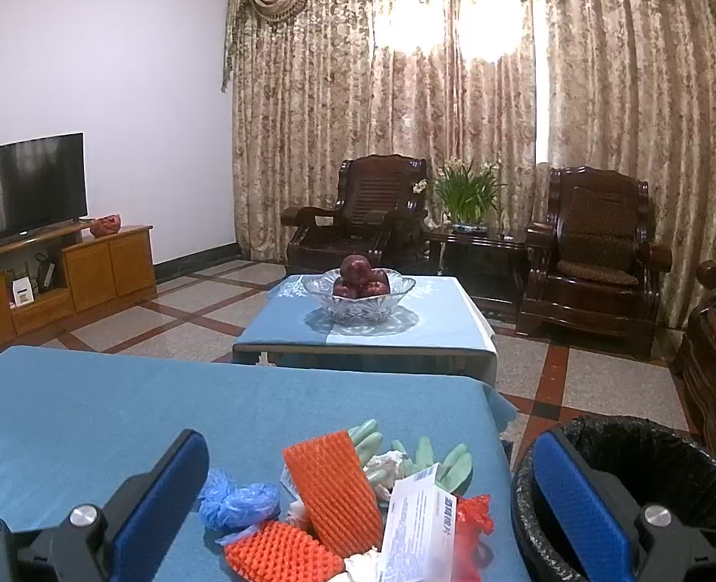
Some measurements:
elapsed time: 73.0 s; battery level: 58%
> How far from the camera would you say the point located at column 43, row 312 is? Measure in feet. Round it. Number only.
7
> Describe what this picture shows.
A gripper reaches over a blue-covered table with a pile of orange foam netting, gloves, plastic and a box, in a living room with dark wooden armchairs, a fruit bowl, a TV and patterned curtains.
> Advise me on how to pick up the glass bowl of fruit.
Keep it level and support it firmly from both sides so the fruit doesn't roll out and the glass doesn't slip.
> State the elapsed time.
73.0 s
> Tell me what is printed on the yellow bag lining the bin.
The bag lining the bin is black, not yellow, and no print is visible on it.
